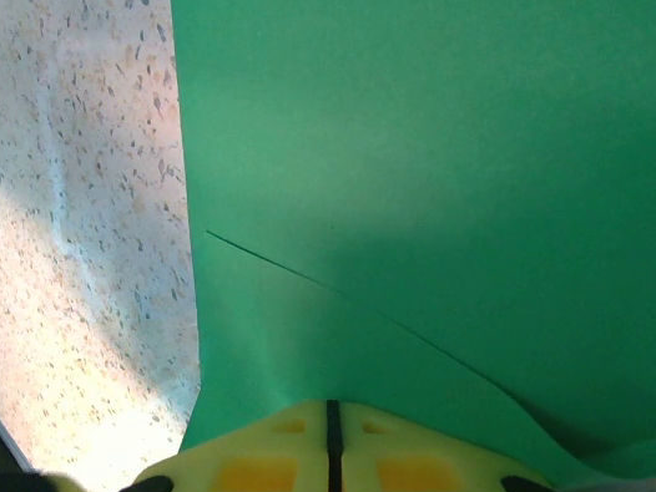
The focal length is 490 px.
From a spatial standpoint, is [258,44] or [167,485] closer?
[167,485]

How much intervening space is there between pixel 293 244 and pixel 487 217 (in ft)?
0.123

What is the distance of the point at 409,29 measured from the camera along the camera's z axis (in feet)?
0.211

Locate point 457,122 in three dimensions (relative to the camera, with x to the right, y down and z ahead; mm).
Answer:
(17, -16, 63)

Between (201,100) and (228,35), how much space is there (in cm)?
1.5

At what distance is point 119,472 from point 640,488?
0.619 feet

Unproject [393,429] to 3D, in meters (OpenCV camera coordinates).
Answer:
(0.010, 0.029, 0.076)

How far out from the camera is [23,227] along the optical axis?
191 millimetres

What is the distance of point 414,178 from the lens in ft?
0.228

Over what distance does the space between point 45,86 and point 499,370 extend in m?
0.146

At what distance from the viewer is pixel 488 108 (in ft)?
0.198

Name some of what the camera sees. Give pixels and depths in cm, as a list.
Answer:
- table (53, 188): 16.0 cm

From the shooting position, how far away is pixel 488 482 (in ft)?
0.197

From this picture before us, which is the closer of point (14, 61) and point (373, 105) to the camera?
point (373, 105)

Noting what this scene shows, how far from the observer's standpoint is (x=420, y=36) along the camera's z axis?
6.3cm

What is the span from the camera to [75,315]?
0.177 m

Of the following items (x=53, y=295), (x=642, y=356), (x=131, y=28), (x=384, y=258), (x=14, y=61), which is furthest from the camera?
(x=53, y=295)

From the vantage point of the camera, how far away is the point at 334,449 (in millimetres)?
69
